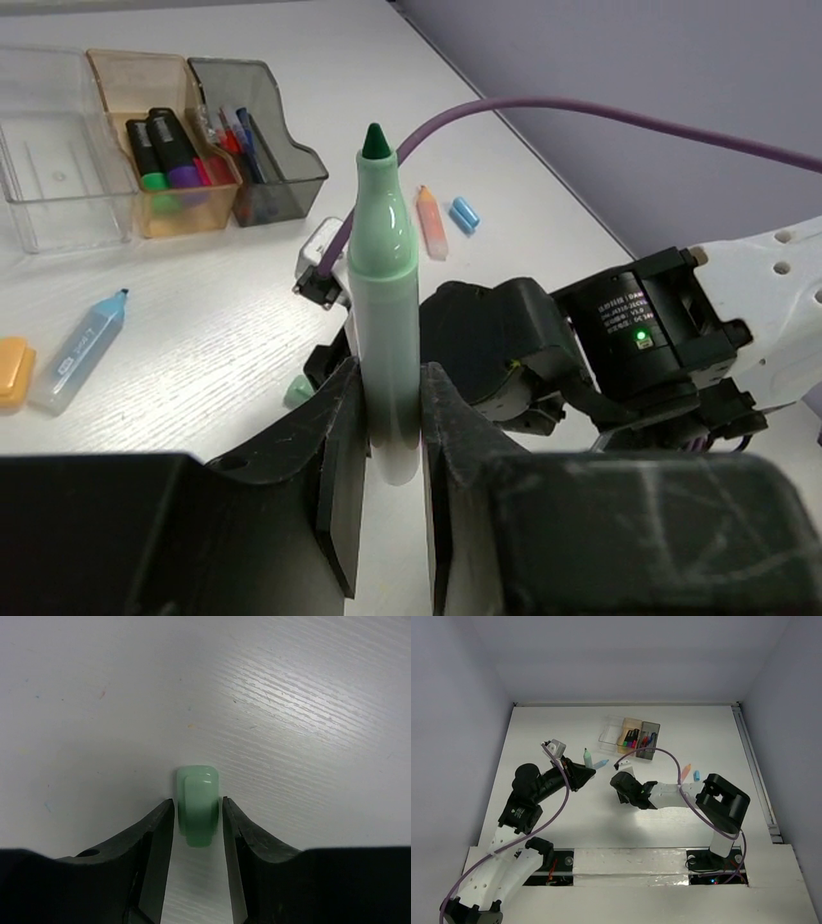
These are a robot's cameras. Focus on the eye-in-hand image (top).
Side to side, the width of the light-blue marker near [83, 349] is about 24 mm.
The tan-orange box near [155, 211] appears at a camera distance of 400 mm.
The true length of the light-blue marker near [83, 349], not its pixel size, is 100 mm.
